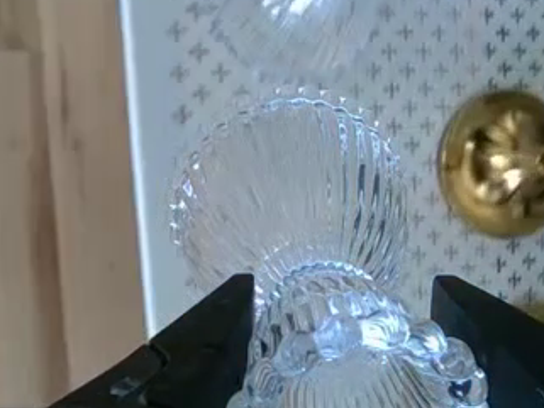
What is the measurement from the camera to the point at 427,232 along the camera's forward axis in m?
0.239

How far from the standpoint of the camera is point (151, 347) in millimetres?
75

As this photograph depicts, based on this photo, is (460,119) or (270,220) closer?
(270,220)

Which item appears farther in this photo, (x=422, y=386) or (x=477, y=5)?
(x=477, y=5)

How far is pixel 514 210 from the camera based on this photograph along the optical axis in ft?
0.765

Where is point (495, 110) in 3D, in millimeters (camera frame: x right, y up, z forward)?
(98, 41, 236)

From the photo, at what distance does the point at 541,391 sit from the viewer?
0.065 m

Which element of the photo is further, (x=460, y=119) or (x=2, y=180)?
(x=2, y=180)

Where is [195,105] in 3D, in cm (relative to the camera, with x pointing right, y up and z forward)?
(-2.9, 3.8, 21.6)

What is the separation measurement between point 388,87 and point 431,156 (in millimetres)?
36

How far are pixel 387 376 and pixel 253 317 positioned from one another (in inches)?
1.02

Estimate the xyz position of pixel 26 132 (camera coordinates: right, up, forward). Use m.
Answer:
(-0.153, 0.044, 0.349)

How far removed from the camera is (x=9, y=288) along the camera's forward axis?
34.7cm

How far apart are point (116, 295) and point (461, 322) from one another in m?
0.308

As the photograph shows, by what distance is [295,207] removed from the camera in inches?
5.80

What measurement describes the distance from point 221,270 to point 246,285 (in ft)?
0.173

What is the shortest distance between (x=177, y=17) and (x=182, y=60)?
0.016 metres

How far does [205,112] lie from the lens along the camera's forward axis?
0.712ft

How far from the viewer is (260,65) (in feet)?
0.726

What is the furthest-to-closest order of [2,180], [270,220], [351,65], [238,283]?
[2,180] > [351,65] > [270,220] > [238,283]

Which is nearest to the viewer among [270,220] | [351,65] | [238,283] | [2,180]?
[238,283]

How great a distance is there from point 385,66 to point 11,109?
0.238 metres

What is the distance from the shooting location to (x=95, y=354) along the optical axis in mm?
360
